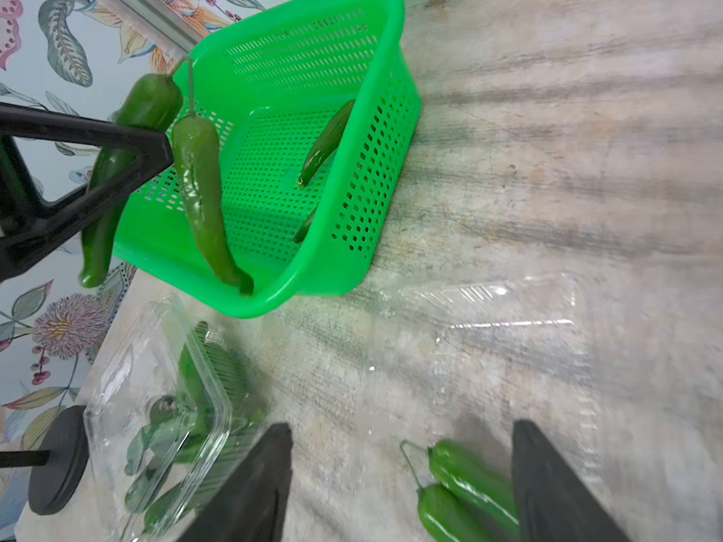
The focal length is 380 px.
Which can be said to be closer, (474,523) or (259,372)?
(474,523)

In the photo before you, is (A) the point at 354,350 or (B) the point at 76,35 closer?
(A) the point at 354,350

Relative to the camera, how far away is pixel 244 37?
0.41 m

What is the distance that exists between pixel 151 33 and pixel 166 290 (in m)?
0.38

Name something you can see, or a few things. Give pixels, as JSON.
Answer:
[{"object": "clear containers", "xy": [482, 318]}]

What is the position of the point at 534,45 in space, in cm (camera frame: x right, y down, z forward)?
(14.2, -17.3, 28.5)

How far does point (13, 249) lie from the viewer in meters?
0.16

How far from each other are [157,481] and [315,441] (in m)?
0.11

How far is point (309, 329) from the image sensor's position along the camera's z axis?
0.35 metres

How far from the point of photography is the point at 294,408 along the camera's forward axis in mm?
334

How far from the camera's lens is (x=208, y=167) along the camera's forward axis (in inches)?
7.83

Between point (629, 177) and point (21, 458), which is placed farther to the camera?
point (21, 458)

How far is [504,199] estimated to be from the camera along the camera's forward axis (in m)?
0.27

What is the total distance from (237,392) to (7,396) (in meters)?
0.47

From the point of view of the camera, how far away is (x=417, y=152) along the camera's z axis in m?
0.33

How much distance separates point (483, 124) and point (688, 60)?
0.14 meters

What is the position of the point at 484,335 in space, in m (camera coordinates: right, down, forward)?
(0.082, 0.039, 0.249)

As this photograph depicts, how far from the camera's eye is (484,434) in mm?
233
